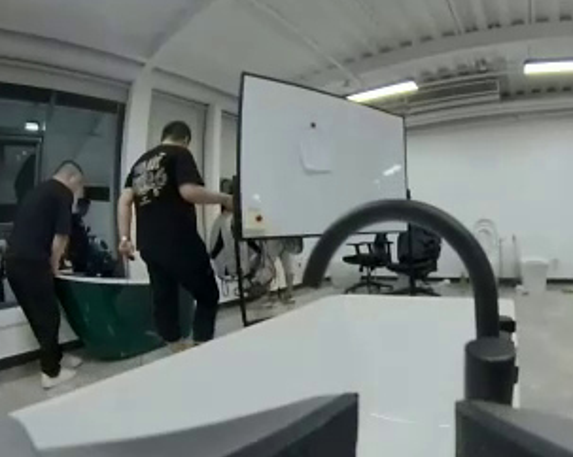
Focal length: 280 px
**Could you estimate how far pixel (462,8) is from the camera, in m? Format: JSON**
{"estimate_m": 2.04}

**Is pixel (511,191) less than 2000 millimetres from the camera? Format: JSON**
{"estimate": false}

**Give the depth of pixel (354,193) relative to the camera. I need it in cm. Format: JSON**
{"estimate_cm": 189}

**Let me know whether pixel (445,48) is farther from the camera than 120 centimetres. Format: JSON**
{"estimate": true}

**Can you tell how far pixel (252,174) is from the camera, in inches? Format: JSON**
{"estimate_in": 64}

